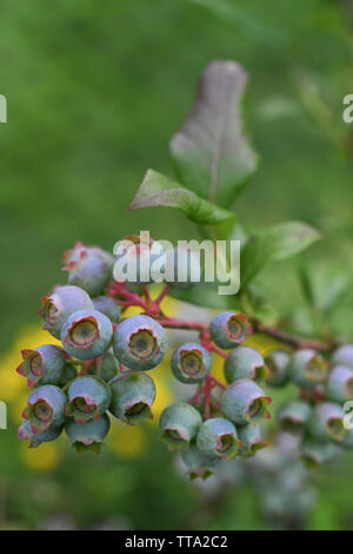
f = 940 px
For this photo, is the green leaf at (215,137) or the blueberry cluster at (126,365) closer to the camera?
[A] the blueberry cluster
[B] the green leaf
[A]
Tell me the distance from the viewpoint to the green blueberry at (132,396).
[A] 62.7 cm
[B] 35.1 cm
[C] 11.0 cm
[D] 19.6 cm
[D]
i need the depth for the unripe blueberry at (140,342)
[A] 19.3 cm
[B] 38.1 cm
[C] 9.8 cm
[A]
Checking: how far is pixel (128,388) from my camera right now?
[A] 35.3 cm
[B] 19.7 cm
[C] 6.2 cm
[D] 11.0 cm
[B]
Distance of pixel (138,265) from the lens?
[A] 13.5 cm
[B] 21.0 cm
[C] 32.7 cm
[B]
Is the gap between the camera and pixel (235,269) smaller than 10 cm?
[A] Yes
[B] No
[B]
